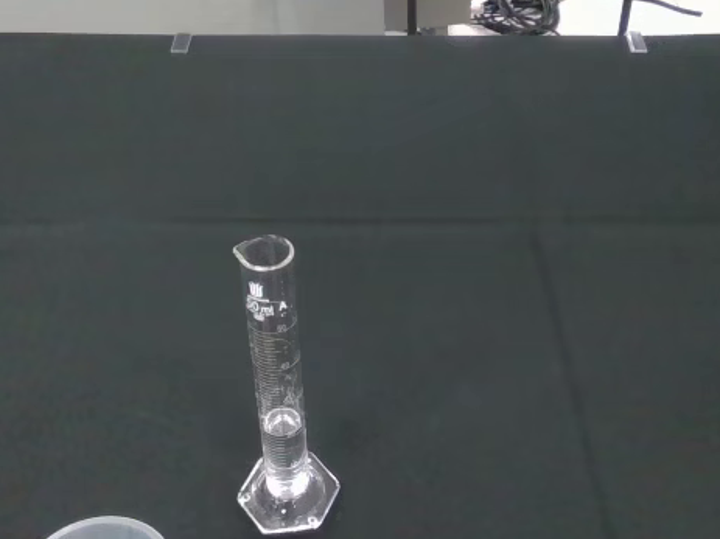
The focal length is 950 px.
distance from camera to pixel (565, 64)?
1.001 metres, roughly.
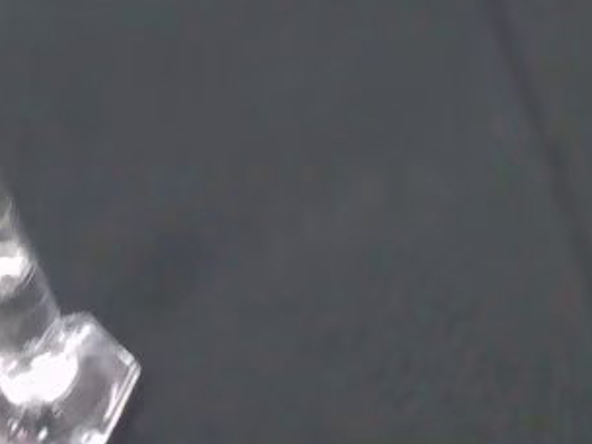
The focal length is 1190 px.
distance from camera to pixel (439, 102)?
0.491 metres, roughly.
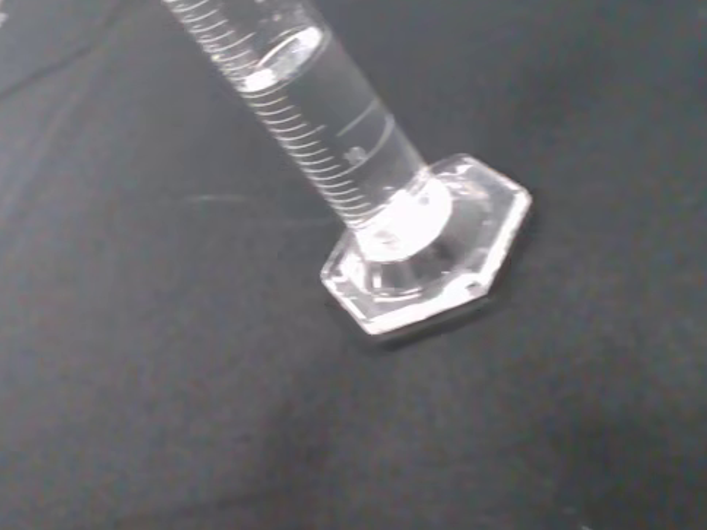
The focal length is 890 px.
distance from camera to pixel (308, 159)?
0.219 metres, roughly.
